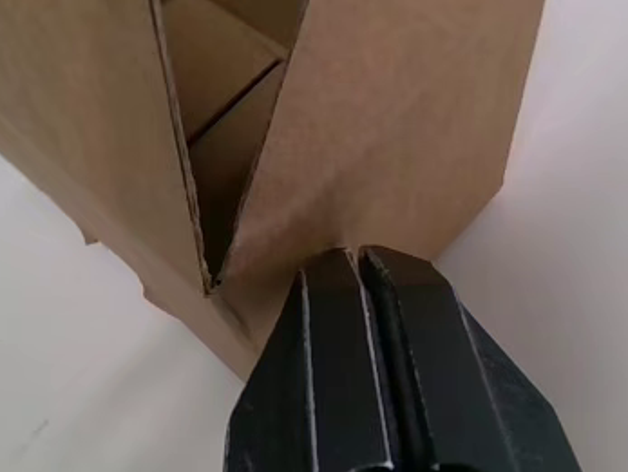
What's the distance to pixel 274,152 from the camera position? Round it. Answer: Roughly 0.08 m.
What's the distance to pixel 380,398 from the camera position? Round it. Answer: Roughly 0.06 m.
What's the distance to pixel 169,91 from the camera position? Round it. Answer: Roughly 0.06 m.
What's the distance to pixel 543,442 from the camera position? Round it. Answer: Roughly 0.06 m.
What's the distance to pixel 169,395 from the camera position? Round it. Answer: Roughly 0.14 m.
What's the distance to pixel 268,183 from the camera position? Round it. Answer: Roughly 0.08 m.
